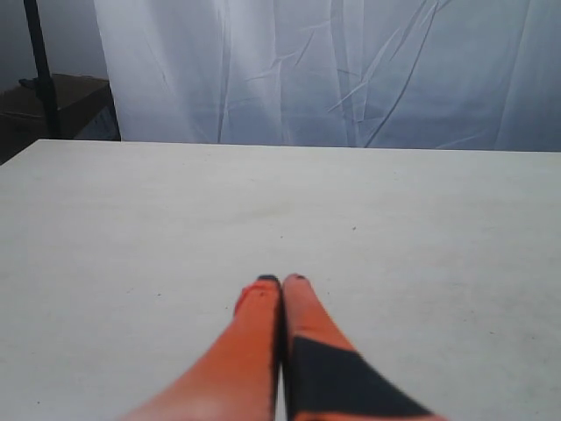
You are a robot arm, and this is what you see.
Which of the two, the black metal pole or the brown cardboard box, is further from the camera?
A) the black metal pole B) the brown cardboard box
B)
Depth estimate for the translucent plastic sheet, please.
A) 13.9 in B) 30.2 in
B)
